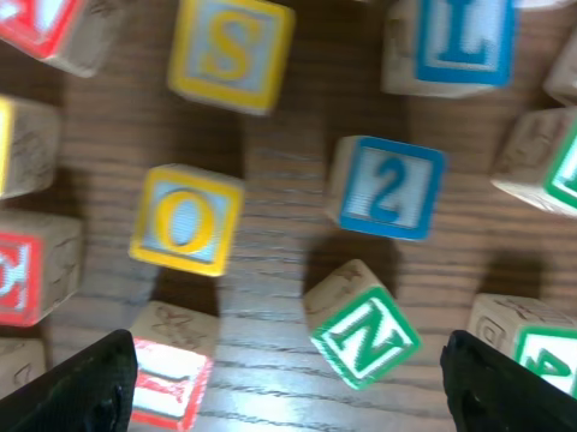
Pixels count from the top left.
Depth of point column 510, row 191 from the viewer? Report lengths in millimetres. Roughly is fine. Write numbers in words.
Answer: One hundred fifty-four millimetres.
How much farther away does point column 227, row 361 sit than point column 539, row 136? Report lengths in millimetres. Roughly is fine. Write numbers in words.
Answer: Twenty-three millimetres.
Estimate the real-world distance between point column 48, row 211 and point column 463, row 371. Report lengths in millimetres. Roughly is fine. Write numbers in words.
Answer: One hundred forty-seven millimetres.
